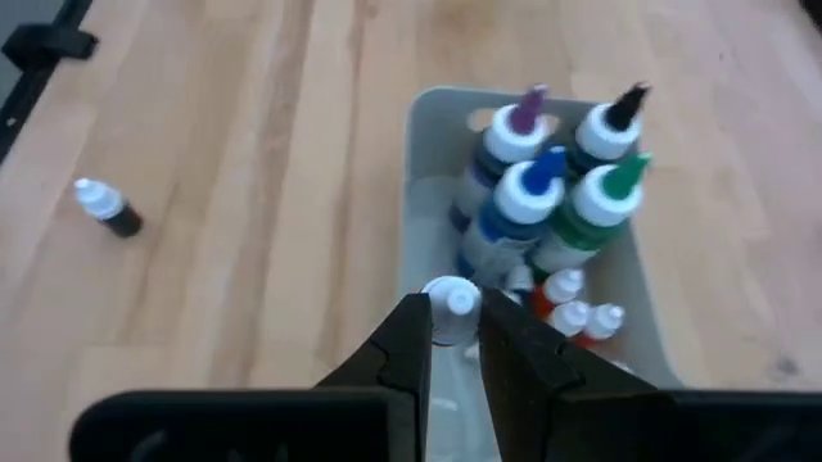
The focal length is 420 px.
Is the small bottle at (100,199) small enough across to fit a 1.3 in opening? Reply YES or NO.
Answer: YES
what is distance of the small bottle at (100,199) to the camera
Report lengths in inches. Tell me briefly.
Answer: 9.1 in or so.
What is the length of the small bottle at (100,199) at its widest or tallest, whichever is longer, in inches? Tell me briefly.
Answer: 1.7 in, roughly.
